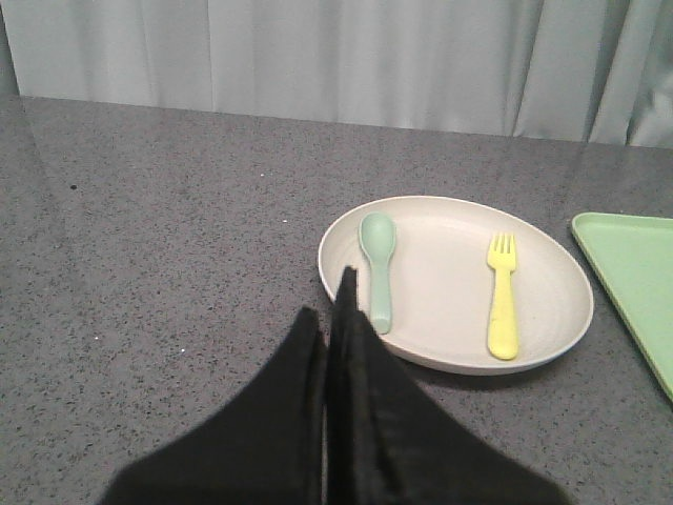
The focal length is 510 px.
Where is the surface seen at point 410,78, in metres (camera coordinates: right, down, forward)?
(0.102, -0.210, 0.719)

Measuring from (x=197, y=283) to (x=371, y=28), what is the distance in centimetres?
42.9

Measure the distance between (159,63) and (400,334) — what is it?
0.538 meters

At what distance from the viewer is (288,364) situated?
9.2cm

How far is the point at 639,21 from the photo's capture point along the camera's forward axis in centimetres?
66.0

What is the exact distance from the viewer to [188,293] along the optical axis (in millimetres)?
429

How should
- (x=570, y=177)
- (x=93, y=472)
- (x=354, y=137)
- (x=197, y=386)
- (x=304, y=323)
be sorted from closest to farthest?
(x=304, y=323) → (x=93, y=472) → (x=197, y=386) → (x=570, y=177) → (x=354, y=137)

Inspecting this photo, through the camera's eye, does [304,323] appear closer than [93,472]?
Yes

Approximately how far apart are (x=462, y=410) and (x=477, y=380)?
3.2 centimetres

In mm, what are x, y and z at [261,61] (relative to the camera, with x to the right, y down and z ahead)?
(-105, -232, 715)

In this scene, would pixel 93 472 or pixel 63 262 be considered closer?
pixel 93 472

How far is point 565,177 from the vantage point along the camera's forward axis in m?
0.655

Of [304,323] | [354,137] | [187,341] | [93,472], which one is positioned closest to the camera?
[304,323]

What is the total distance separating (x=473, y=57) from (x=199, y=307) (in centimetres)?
50.4

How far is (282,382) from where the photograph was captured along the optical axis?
0.085 meters

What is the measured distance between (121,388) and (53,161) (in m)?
0.366

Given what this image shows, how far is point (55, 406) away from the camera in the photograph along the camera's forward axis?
1.090ft

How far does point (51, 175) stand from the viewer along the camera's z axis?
575mm

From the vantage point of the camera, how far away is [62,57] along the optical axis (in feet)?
2.392

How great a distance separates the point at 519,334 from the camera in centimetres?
40.9

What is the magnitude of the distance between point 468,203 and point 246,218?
226 mm

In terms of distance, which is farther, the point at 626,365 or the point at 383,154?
the point at 383,154

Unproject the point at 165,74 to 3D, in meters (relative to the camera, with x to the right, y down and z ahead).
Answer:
(-0.242, -0.219, 0.732)
